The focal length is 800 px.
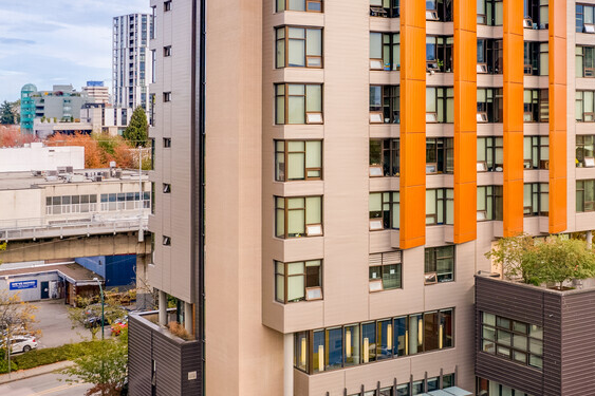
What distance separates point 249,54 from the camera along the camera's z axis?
32122mm

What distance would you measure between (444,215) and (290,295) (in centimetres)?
802

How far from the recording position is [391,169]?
33.1 metres

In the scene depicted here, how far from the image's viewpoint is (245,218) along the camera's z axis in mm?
32044

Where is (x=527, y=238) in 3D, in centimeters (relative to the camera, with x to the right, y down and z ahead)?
(1028, 177, 3472)

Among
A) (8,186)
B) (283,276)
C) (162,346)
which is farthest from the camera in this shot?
(8,186)

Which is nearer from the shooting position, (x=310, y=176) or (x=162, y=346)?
(x=310, y=176)

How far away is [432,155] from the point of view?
3441 centimetres

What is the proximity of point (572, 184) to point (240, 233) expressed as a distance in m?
16.4

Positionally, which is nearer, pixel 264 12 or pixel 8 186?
pixel 264 12

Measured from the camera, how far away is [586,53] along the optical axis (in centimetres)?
3834

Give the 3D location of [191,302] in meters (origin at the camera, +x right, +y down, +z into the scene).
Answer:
(-4.60, 4.68, 36.41)

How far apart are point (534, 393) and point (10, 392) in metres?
34.5

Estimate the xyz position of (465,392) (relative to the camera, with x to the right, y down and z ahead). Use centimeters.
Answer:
(730, 848, 3385)

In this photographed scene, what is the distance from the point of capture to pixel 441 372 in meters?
34.2

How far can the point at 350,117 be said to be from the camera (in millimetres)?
32200

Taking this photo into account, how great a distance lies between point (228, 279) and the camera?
107ft

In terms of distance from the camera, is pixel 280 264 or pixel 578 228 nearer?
pixel 280 264

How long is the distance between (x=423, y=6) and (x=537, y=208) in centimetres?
1093

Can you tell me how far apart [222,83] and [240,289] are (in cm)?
827

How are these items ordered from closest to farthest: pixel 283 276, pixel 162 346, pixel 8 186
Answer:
pixel 283 276 < pixel 162 346 < pixel 8 186

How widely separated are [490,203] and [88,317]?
132 ft

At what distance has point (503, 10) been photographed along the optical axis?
3522 cm
